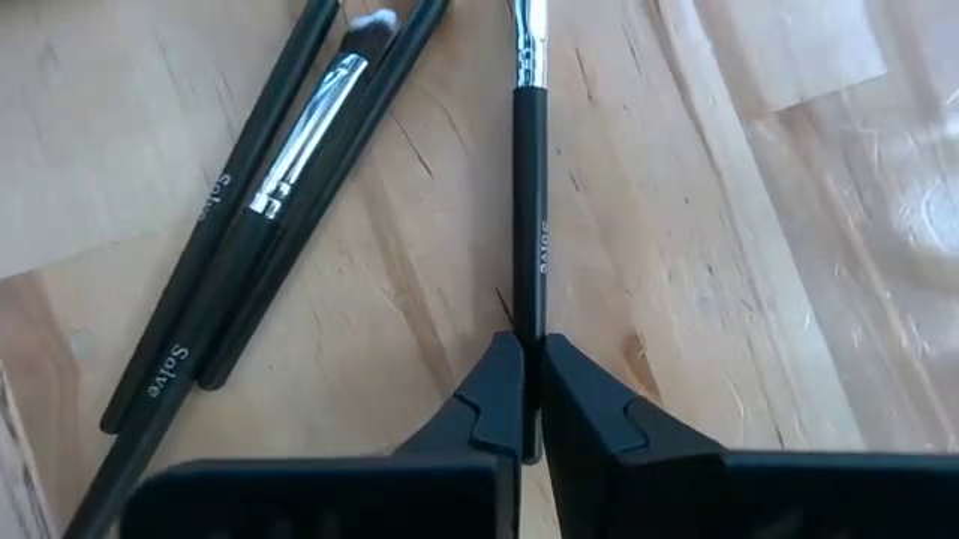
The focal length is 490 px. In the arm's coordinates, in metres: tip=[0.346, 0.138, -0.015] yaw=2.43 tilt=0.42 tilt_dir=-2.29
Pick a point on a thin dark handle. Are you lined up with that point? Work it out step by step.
Thin dark handle: pixel (531, 169)
Where the gripper would land: (535, 353)
Gap right in the picture ≈ -0.002 m
Gap up in the picture ≈ 0.039 m
Picture right, in the arm's axes = (cos(yaw), sin(yaw)) = (cos(2.43), sin(2.43)) = (-0.757, 0.653)
Picture up, in the arm's axes = (-sin(yaw), cos(yaw)) = (-0.653, -0.757)
Move = gap right × picture right + gap up × picture up = -0.002 × (-0.757, 0.653) + 0.039 × (-0.653, -0.757) = (-0.024, -0.031) m
Target = tip + move = (0.346, 0.138) + (-0.024, -0.031) = (0.322, 0.107) m
Length of the move = √((-0.024)² + (-0.031)²) = 0.039 m
Lined up (within 0.02 m)? 0.039 ≥ 0.02, so no
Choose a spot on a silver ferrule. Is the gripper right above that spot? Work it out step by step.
Silver ferrule: pixel (327, 99)
Where the gripper would land: (535, 353)
Gap right in the picture ≈ -0.044 m
Gap up in the picture ≈ 0.052 m
Picture right, in the arm's axes = (cos(yaw), sin(yaw)) = (cos(2.43), sin(2.43)) = (-0.757, 0.653)
Picture up, in the arm's axes = (-sin(yaw), cos(yaw)) = (-0.653, -0.757)
Move = gap right × picture right + gap up × picture up = -0.044 × (-0.757, 0.653) + 0.052 × (-0.653, -0.757) = (-0.001, -0.068) m
Target = tip + move = (0.346, 0.138) + (-0.001, -0.068) = (0.345, 0.070) m
Length of the move = √((-0.001)² + (-0.068)²) = 0.068 m
Lined up (within 0.02 m)? 0.068 ≥ 0.02, so no
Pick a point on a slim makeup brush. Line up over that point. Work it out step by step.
Slim makeup brush: pixel (370, 35)
Where the gripper would land: (535, 353)
Gap right in the picture ≈ -0.035 m
Gap up in the picture ≈ 0.067 m
Picture right, in the arm's axes = (cos(yaw), sin(yaw)) = (cos(2.43), sin(2.43)) = (-0.757, 0.653)
Picture up, in the arm's axes = (-sin(yaw), cos(yaw)) = (-0.653, -0.757)
Move = gap right × picture right + gap up × picture up = -0.035 × (-0.757, 0.653) + 0.067 × (-0.653, -0.757) = (-0.017, -0.074) m
Target = tip + move = (0.346, 0.138) + (-0.017, -0.074) = (0.329, 0.064) m
Length of the move = √((-0.017)² + (-0.074)²) = 0.076 m
Lined up before moving (within 0.02 m)? 0.076 ≥ 0.02, so no
